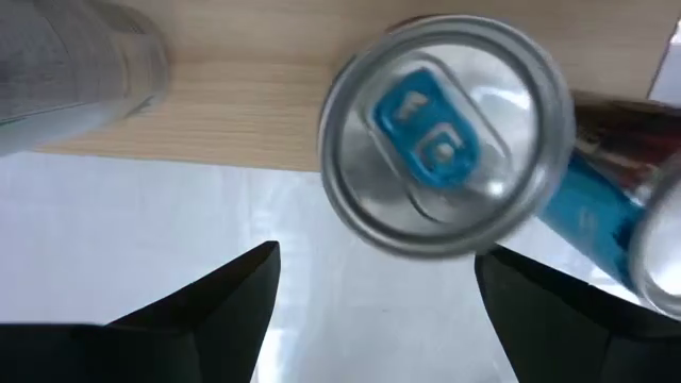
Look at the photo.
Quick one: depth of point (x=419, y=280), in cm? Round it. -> 30 centimetres
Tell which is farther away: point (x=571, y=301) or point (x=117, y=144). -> point (x=117, y=144)
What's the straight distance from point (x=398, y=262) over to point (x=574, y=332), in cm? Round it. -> 23 centimetres
